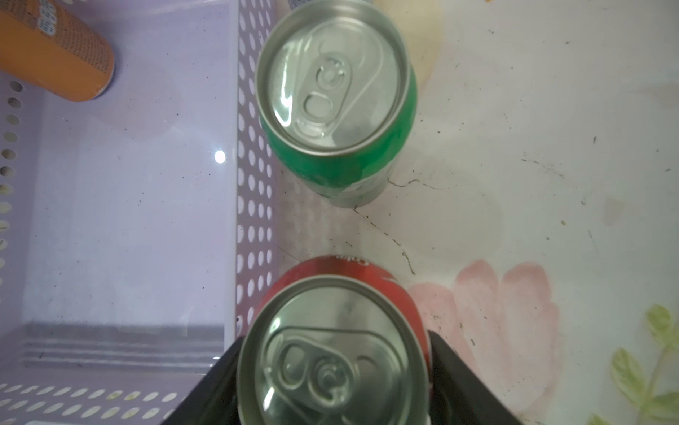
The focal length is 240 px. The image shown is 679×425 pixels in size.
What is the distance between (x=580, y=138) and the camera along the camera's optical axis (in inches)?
7.18

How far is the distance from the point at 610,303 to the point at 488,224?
92mm

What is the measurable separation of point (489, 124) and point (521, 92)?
3.4cm

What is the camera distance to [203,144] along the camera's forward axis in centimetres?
21.1

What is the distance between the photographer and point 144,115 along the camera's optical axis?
22.0 cm

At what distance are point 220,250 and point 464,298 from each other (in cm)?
19.4

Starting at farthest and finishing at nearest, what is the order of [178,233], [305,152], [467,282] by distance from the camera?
[178,233]
[467,282]
[305,152]

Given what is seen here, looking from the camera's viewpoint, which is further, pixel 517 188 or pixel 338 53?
pixel 517 188

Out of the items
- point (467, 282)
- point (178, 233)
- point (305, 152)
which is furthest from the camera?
point (178, 233)

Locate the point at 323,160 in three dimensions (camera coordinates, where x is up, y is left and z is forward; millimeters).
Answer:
(17, 6, 86)

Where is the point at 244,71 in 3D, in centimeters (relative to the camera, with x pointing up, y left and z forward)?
(7.4, 5.3, 13.4)

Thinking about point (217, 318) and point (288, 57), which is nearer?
point (288, 57)

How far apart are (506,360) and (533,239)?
8.3cm

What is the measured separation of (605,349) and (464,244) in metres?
0.109

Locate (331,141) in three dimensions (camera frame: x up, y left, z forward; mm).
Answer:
(23, 3, 85)

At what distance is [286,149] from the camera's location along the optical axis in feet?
0.287

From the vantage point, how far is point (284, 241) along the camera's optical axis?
197 millimetres

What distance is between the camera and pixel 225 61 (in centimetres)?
21.6

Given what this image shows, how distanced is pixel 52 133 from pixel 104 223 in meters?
0.106

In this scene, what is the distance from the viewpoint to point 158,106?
21.9 cm

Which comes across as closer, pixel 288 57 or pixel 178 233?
pixel 288 57

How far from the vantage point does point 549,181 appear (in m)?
0.182

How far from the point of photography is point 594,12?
189 millimetres
